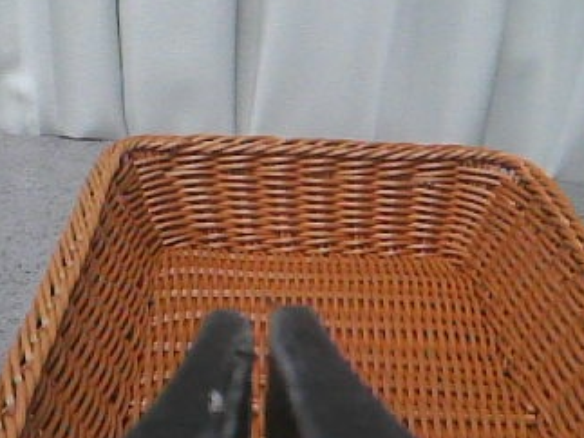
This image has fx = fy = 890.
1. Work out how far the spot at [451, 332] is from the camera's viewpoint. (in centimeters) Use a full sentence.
From the lens, the spot at [451, 332] is about 44 cm away.
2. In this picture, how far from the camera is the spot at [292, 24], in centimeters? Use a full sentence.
Seen from the camera, the spot at [292, 24] lies at a depth of 61 cm.
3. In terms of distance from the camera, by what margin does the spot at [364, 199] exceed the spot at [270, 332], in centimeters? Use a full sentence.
Measured from the camera, the spot at [364, 199] sits behind the spot at [270, 332] by 40 cm.
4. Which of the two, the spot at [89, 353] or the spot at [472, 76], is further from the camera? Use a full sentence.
When the spot at [89, 353] and the spot at [472, 76] are compared by camera distance, the farther is the spot at [472, 76].
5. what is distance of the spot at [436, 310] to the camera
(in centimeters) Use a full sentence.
In camera coordinates, the spot at [436, 310] has a depth of 45 cm.
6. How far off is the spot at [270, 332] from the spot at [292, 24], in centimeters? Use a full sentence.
The spot at [270, 332] lies at a distance from the spot at [292, 24] of about 53 cm.
